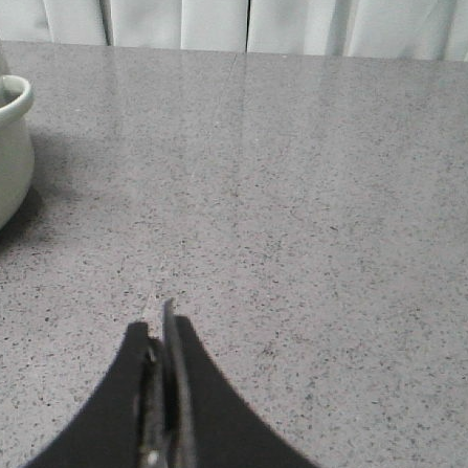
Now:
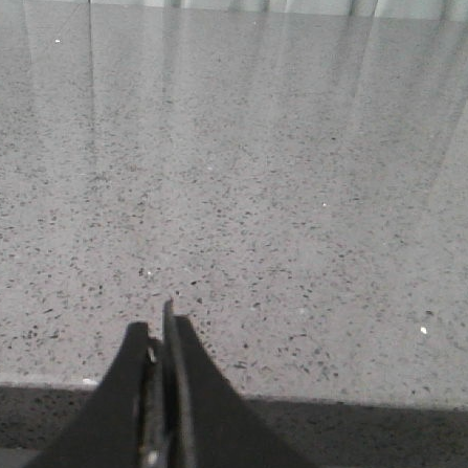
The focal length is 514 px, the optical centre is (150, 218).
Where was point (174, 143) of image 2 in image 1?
[339, 296]
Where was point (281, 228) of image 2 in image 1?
[453, 447]
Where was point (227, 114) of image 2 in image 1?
[396, 249]
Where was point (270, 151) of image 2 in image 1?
[444, 317]
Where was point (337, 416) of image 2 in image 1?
out of view
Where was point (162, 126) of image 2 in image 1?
[326, 266]
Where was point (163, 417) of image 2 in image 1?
on the gripper
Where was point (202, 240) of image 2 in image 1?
[370, 456]
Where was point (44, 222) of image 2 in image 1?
hidden
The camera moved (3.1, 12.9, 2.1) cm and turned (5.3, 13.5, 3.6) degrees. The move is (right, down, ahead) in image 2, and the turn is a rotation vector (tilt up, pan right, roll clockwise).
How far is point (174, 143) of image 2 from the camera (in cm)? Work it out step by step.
Same point in image 1: (339, 296)
Lens distortion: small
With the camera's turn undone = (339, 296) rotated by (-5.3, -13.5, -3.6) degrees = (218, 332)
Parallax in y = 332 - 143 = 189 px
Pixels from centre = 332 - 218 = 114 px
Depth = (focal length * move down - pixels from centre * move ahead) / parallax = (514 * 12.9 - 114 * 2.1) / 189 = (6630.6 - 239.4) / 189 = 6391.2 / 189 = 33.8 cm
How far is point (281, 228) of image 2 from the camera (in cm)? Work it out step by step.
Same point in image 1: (453, 447)
Lens distortion: small
With the camera's turn undone = (453, 447) rotated by (-5.3, -13.5, -3.6) degrees = (330, 464)
Parallax in y = 464 - 228 = 236 px
Pixels from centre = 464 - 218 = 246 px
Depth = (focal length * move down - pixels from centre * move ahead) / parallax = (514 * 12.9 - 246 * 2.1) / 236 = (6630.6 - 516.6) / 236 = 6114 / 236 = 25.9 cm
